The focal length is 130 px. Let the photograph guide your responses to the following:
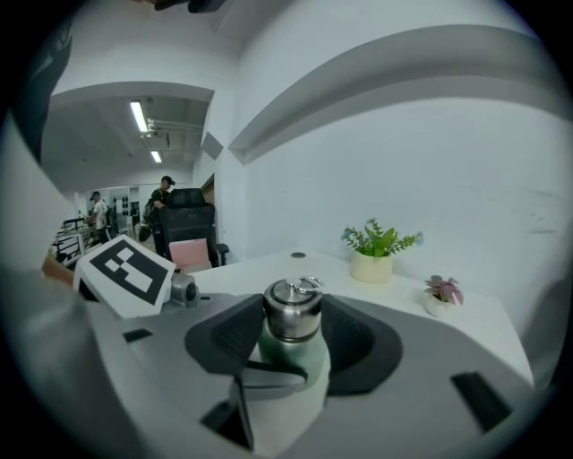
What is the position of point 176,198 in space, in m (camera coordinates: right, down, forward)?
(-1.047, -0.282, 1.006)

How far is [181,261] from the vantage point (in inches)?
39.16

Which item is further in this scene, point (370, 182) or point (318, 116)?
point (318, 116)

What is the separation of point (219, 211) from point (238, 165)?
451mm

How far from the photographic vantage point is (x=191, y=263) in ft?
3.435

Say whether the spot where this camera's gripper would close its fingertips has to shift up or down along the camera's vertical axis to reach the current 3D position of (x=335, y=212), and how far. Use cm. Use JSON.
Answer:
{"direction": "up", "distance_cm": 12.3}

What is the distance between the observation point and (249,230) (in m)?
1.162

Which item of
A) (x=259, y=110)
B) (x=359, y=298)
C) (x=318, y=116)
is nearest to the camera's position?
(x=359, y=298)

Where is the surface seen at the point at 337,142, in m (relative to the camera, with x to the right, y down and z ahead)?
(0.191, -0.349, 0.475)

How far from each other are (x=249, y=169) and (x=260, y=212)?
0.403 m

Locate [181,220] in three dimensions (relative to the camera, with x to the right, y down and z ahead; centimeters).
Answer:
(-99.8, -8.4, 103.0)

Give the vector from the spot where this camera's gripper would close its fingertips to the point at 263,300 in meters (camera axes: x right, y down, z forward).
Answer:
(-0.015, 0.004, -0.007)

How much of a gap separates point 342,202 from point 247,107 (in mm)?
893

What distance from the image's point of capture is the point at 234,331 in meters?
0.064

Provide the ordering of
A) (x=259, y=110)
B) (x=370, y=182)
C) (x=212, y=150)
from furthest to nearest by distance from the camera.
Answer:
(x=212, y=150) → (x=259, y=110) → (x=370, y=182)

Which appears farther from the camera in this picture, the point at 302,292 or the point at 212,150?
the point at 212,150

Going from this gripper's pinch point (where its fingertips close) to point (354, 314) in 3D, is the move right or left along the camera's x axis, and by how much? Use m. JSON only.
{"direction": "right", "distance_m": 0.043}

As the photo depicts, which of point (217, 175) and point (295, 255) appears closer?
point (295, 255)

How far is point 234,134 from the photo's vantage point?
2.885ft

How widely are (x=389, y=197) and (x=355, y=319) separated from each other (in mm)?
444

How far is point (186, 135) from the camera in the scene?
105.99 inches

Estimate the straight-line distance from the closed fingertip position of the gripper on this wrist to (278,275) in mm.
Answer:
306

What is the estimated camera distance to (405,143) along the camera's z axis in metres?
0.299

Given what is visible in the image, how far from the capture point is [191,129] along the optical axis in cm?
234.5

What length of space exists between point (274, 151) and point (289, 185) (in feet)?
0.941

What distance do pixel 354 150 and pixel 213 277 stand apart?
0.646 m

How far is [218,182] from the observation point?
44.58 inches
